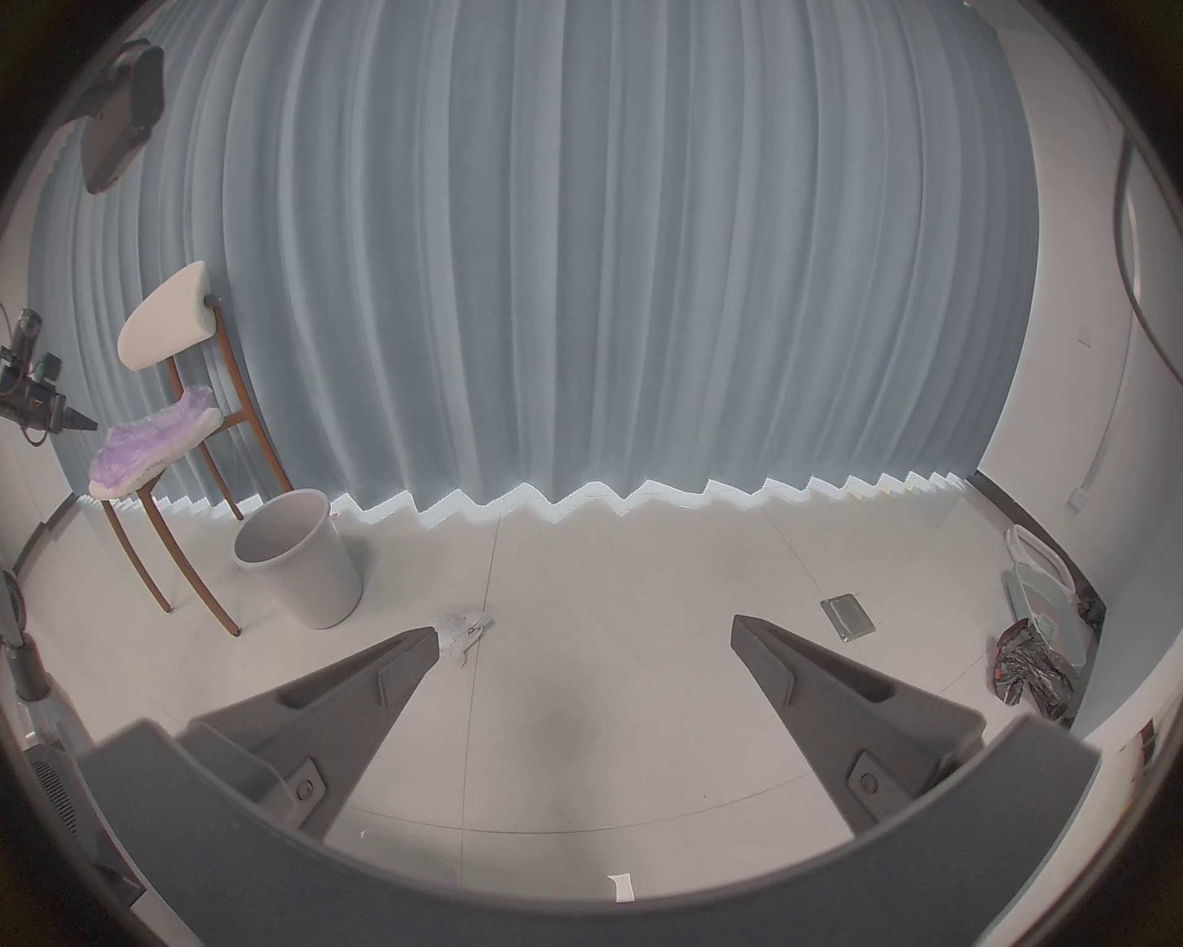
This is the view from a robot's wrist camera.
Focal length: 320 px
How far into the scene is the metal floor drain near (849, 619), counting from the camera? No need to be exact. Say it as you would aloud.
Fifty-nine centimetres

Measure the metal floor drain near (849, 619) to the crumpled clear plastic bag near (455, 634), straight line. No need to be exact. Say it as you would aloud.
Eighty-six centimetres

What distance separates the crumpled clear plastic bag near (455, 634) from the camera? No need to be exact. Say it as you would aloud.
Fifty-two centimetres

